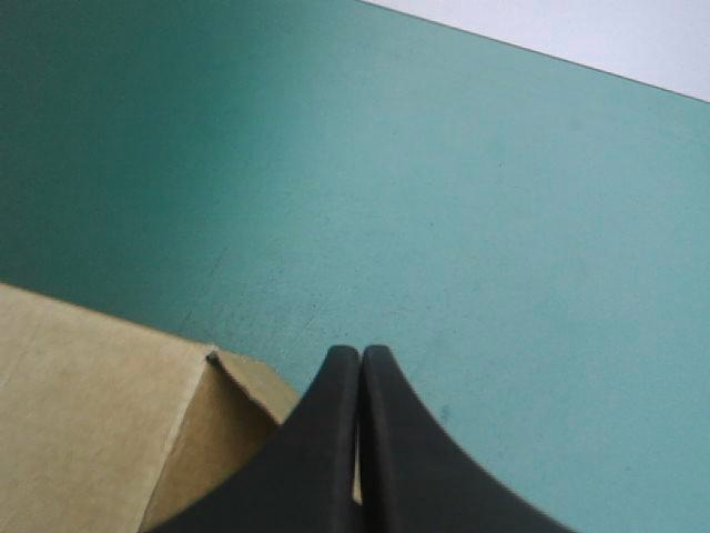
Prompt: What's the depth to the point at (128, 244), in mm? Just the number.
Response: 394

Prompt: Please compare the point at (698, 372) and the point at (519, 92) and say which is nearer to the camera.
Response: point at (698, 372)

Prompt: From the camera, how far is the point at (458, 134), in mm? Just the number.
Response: 469

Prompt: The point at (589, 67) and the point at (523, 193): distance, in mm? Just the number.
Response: 161

